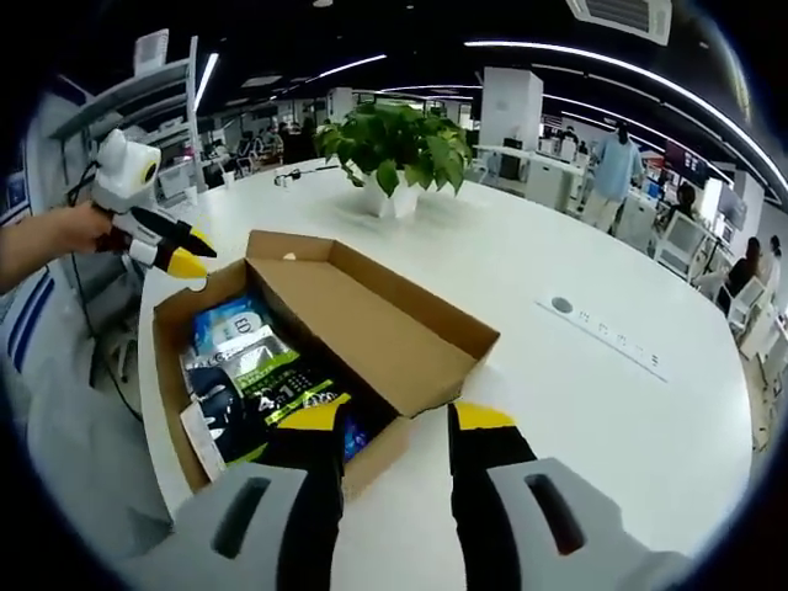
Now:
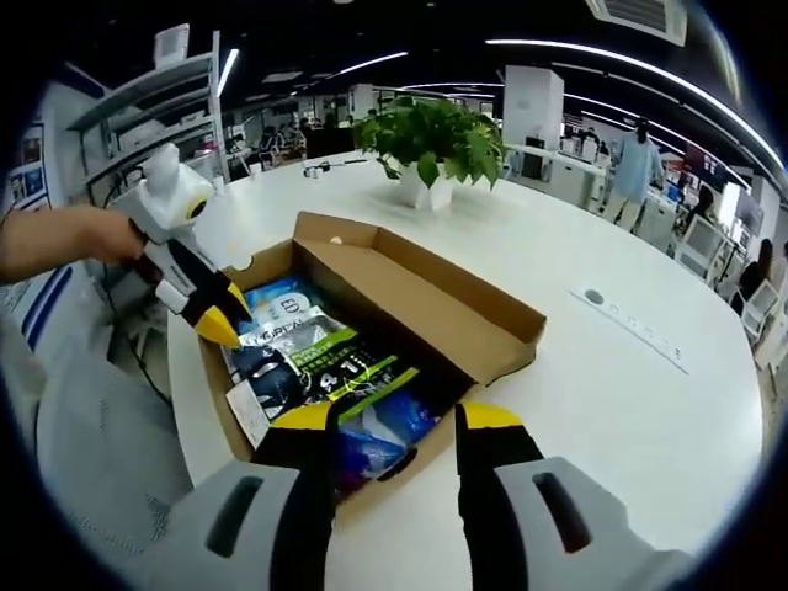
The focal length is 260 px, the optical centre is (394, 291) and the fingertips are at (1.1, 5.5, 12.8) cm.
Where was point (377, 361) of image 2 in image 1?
[313, 385]
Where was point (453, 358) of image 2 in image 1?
[379, 389]
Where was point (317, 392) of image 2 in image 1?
[255, 415]
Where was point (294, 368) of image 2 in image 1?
[239, 391]
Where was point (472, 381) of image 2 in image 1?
[396, 412]
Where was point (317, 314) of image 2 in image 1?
[265, 335]
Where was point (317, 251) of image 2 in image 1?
[265, 272]
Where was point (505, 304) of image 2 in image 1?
[457, 320]
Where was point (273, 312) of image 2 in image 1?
[227, 332]
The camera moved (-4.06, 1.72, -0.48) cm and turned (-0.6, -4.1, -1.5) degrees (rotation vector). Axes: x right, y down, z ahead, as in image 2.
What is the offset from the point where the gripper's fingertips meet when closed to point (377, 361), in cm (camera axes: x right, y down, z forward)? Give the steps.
In image 1: (313, 385)
Lens distortion: too large to triangulate
Depth ~ 20.7 cm
Right of the camera = (x - centre x) * depth / focal length = (377 - 394) * 20.7 / 260 = -1.4 cm
Down from the camera = (y - centre y) * depth / focal length = (361 - 291) * 20.7 / 260 = 5.6 cm
Offset = (right, down, depth) - fingertips = (-1.4, 5.6, 20.7) - (1.1, 5.5, 12.8) = (-2.5, 0.1, 7.9) cm
Between the fingers? no
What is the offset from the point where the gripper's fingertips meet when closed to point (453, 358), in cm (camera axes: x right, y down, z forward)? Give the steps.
In image 1: (379, 389)
Lens distortion: small
Corrected for the turn = (379, 389) rotated by (0.6, 4.1, 1.5) degrees = (395, 386)
Shift in x = 395 - 453 = -58 px
Pixels from centre = 395 - 394 = 1 px
Depth = (focal length * move right - pixels from centre * move ahead) / shift = (260 * (-4.06) - 1 * (-0.48)) / (-58) = (-1055.6 - (-0.48)) / (-58) = -1055.12 / (-58) = 18.2 cm
Right of the camera ~ 4.3 cm
Down from the camera ~ 5.0 cm
Offset = (right, down, depth) - fingertips = (4.3, 5.0, 18.2) - (1.1, 5.5, 12.8) = (3.2, -0.5, 5.4) cm
Between the fingers? no
